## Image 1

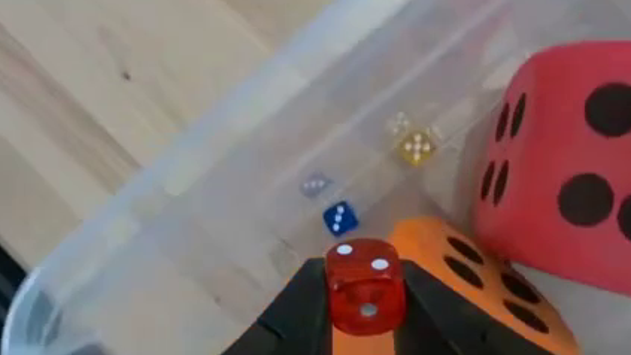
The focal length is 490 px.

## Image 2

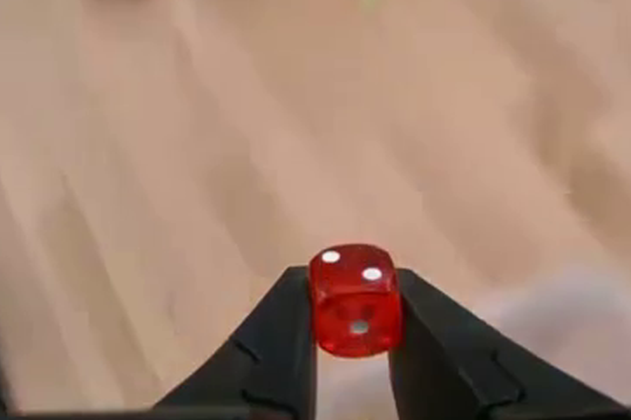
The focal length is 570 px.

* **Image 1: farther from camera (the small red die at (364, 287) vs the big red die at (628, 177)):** the big red die
